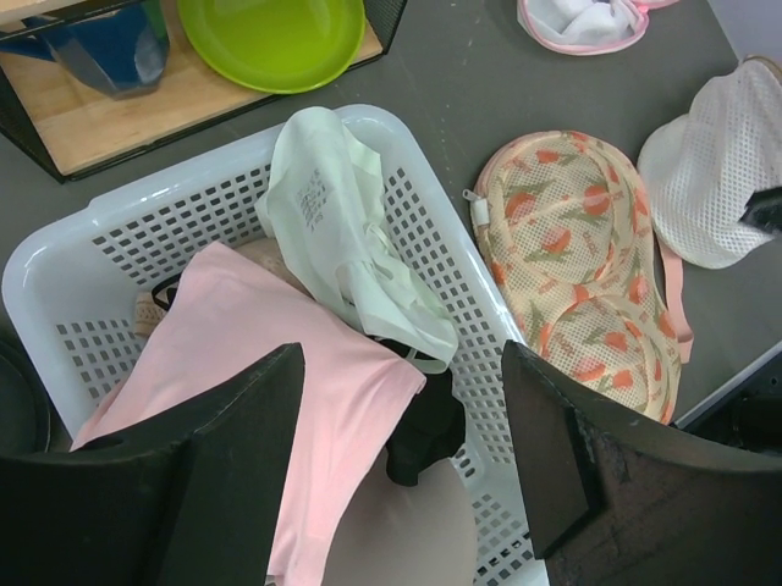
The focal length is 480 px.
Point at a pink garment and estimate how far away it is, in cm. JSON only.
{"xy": [235, 311], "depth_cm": 28.4}
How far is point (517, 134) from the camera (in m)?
0.47
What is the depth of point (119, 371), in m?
0.31
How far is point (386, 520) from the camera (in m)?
0.31
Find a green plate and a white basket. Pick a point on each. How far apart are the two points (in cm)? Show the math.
Green plate: at (273, 45), depth ~ 40.0 cm
White basket: at (75, 277), depth ~ 29.1 cm
Offset across the image ~ 22.0 cm
Depth offset = 40.0 - 29.1 = 10.9 cm
Distance = sqrt(offset across the image**2 + depth offset**2) = sqrt(22.0**2 + 10.9**2) = 24.6 cm
